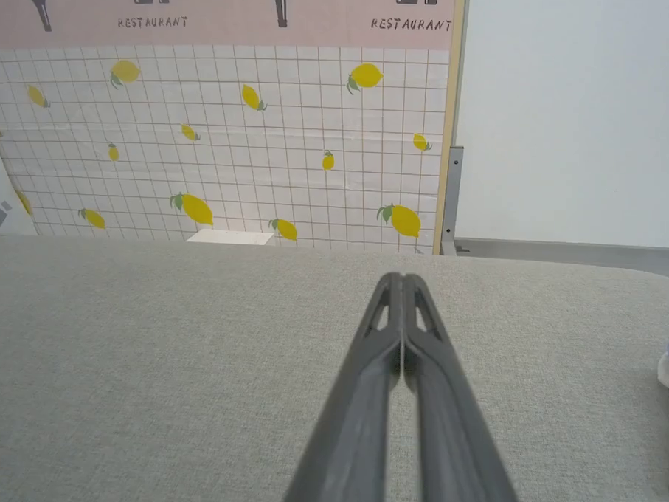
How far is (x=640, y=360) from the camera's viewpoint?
0.276 metres

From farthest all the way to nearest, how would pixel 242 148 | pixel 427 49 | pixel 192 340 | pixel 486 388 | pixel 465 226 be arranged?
1. pixel 465 226
2. pixel 242 148
3. pixel 427 49
4. pixel 192 340
5. pixel 486 388

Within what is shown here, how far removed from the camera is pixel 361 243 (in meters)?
1.040

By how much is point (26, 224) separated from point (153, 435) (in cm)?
134.5

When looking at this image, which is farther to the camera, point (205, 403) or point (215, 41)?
point (215, 41)

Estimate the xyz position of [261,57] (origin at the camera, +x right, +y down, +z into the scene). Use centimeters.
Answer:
(-16.7, -45.0, 86.9)

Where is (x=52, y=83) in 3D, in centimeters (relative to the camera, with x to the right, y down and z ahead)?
(-72.1, -43.1, 101.1)

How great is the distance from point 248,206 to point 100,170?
0.430 metres

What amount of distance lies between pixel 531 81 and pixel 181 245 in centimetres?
93.9

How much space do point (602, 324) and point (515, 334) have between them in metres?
0.097

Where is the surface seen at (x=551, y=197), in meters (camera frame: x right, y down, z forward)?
(0.664, -0.164, 1.031)

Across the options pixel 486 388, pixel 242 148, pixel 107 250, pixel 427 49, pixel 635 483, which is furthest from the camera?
pixel 242 148

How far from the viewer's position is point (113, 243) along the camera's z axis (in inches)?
21.42

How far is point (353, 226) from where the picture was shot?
102.3 centimetres

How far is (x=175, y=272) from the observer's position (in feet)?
1.481

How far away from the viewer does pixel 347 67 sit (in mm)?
837

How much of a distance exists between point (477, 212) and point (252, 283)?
888 millimetres

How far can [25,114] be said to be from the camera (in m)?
1.071

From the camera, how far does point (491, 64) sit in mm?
910

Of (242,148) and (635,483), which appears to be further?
(242,148)

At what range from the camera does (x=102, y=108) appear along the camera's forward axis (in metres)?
1.014

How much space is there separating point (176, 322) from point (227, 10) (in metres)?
0.777
